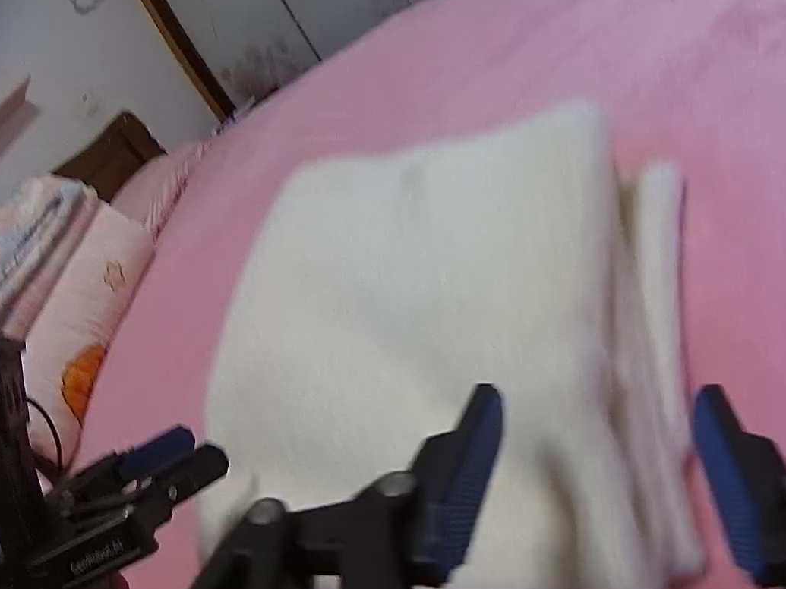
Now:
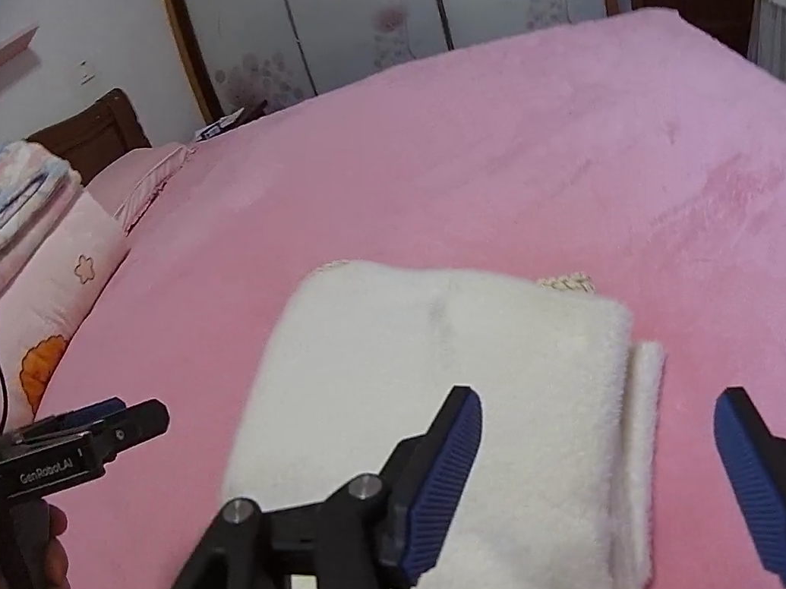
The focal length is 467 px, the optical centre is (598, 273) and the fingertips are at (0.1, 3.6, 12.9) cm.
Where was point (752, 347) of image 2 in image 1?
out of view
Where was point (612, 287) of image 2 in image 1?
[621, 125]
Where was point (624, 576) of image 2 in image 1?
[646, 435]
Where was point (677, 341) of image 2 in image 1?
[698, 162]
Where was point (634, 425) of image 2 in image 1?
[651, 248]
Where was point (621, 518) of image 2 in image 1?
[636, 355]
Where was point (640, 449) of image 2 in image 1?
[660, 273]
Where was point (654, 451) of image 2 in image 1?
[680, 277]
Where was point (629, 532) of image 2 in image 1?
[652, 373]
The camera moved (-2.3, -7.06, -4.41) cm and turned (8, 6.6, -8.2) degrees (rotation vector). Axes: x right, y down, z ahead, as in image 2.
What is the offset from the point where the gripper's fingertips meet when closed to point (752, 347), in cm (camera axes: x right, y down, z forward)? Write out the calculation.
Match in image 1: out of view, so can't triangulate
Depth by eye ≈ 31.6 cm
Right of the camera ≈ 11.0 cm
Down from the camera ≈ 5.2 cm
From the fingertips = (right, down, depth) - fingertips = (11.0, 5.2, 31.6) - (0.1, 3.6, 12.9) = (10.9, 1.6, 18.7) cm
Is that point where the fingertips would close? no
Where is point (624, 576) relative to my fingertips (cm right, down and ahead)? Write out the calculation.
Match in image 1: (646, 435)
Lens distortion: too large to triangulate
Depth by eye ≈ 20.7 cm
Right of the camera ≈ 1.4 cm
Down from the camera ≈ 15.8 cm
From the fingertips = (right, down, depth) - fingertips = (1.4, 15.8, 20.7) - (0.1, 3.6, 12.9) = (1.3, 12.2, 7.8) cm
Is that point where the fingertips would close? no
